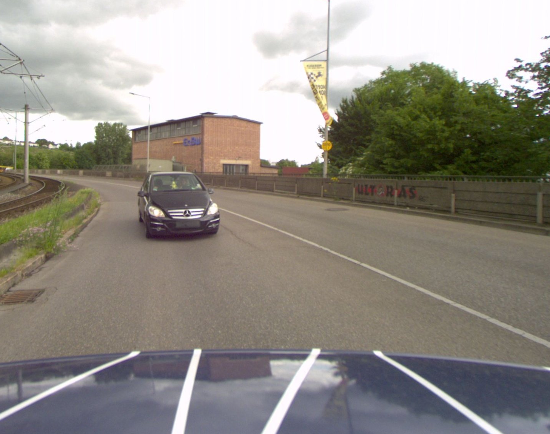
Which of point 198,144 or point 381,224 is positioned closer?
point 381,224

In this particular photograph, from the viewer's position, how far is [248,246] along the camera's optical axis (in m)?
7.89

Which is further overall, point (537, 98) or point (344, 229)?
point (537, 98)

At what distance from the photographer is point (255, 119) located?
5190cm

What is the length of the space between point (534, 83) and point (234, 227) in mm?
12974

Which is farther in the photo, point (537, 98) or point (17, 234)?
point (537, 98)

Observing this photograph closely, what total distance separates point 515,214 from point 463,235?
1.40 m

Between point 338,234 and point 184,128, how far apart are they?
44.6 meters

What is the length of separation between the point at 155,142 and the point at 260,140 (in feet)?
57.3

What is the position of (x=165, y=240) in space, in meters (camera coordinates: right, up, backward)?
(-2.47, -0.53, -7.50)

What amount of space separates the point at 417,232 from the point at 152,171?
36.2 m

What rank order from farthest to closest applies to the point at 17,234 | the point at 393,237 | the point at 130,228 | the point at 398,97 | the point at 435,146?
the point at 398,97
the point at 435,146
the point at 130,228
the point at 393,237
the point at 17,234

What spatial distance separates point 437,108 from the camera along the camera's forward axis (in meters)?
20.4

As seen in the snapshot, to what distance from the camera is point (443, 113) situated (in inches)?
806

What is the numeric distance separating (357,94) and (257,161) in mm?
26365

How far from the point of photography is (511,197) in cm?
977

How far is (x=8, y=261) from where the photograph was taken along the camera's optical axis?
529 centimetres

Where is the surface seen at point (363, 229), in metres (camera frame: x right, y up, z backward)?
(2.18, -0.27, -10.19)

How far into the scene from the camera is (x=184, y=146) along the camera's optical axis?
49.1m

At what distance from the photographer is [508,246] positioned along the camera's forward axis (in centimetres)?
827

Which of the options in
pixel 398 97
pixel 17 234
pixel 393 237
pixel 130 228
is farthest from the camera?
pixel 398 97

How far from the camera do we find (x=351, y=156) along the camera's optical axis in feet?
91.7

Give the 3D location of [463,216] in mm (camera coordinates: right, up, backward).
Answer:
(4885, 117, -10958)
